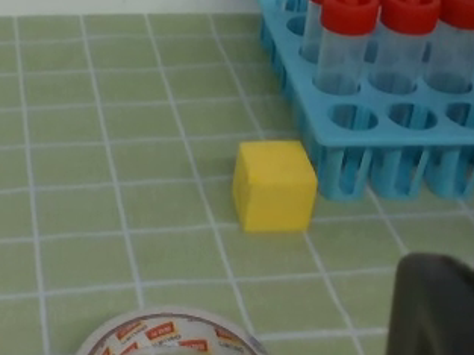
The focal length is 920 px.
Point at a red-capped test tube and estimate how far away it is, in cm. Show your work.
Location: (349, 8)
Edges: (322, 35), (367, 45)
Size in the image = √((367 - 322)² + (45 - 35)²) = 46 px
True size ≈ 2.4 cm
Distance from the camera = focal length × true size / size in the image = 920 × 2.4 / 46 = 48.0 cm
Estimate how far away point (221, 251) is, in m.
0.477
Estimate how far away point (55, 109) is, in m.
0.579
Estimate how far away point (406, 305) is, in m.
0.109
